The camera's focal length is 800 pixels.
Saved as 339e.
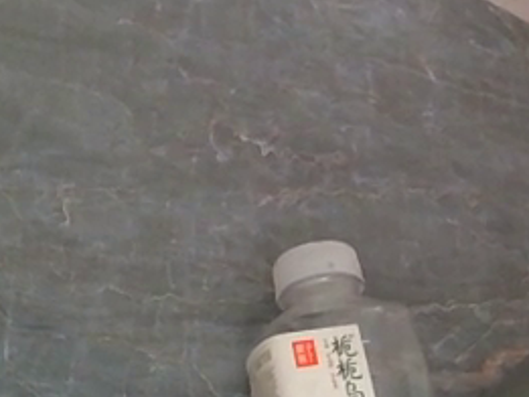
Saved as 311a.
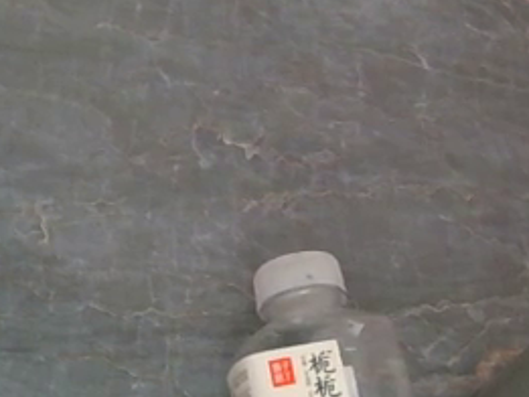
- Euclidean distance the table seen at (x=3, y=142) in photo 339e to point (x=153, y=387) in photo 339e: 13.7 cm
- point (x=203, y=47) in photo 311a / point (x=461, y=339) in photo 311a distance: 21.2 cm
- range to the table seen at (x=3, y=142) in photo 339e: 38.9 cm
